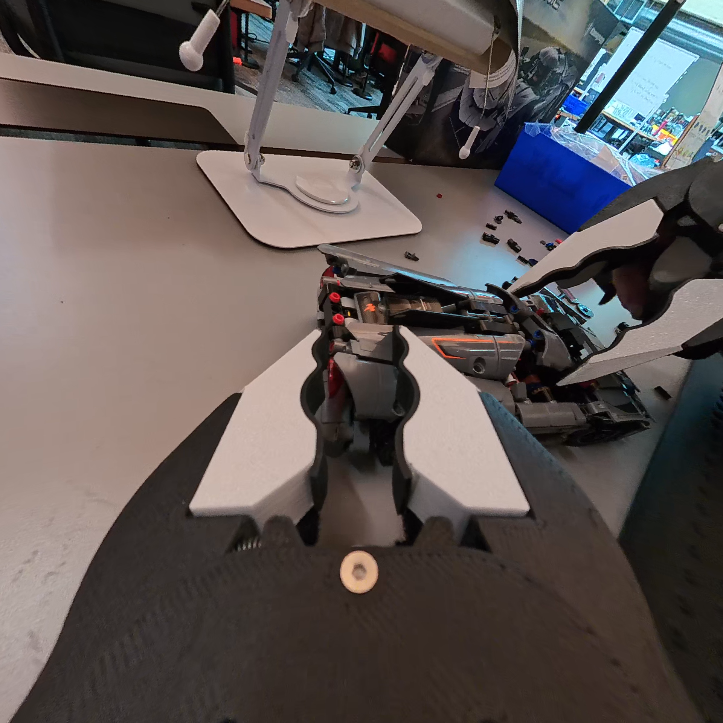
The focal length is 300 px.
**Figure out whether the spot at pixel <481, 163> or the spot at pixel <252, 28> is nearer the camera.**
spot at pixel <481, 163>

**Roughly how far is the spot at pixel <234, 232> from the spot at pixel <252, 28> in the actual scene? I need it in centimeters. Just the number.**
485.2

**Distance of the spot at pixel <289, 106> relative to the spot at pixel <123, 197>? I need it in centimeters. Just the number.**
38.9

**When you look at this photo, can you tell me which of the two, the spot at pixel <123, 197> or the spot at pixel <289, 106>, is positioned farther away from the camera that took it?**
spot at pixel <289, 106>

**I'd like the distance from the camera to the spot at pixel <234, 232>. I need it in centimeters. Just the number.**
26.5

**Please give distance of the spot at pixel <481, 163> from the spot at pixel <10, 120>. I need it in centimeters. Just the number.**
71.0

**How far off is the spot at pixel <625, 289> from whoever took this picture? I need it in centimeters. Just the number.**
23.6

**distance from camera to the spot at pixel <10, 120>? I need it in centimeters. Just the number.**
25.6

